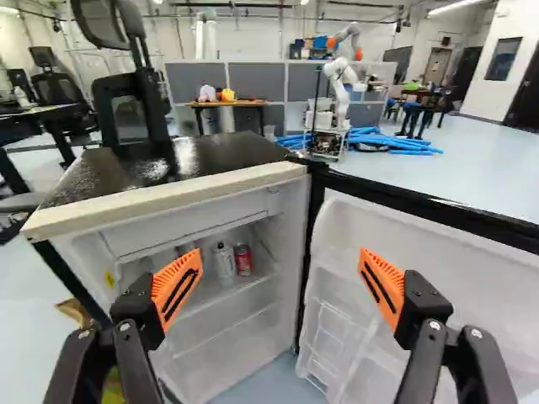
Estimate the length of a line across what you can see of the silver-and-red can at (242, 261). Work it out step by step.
Actual size ≈ 10.4 cm
Edges: (242, 244), (242, 275)
Apparent size = 275 − 244 = 31 px
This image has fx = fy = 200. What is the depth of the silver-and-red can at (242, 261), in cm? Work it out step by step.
Depth = focal length × actual size ÷ apparent size = 200 × 10.4 ÷ 31 = 67.1 cm
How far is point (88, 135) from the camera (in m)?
2.338
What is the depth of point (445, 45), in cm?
581.3
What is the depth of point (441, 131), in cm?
448.8
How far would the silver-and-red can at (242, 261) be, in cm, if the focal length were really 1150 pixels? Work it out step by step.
Depth = focal length × actual size ÷ apparent size = 1150 × 10.4 ÷ 31 = 385.8 cm
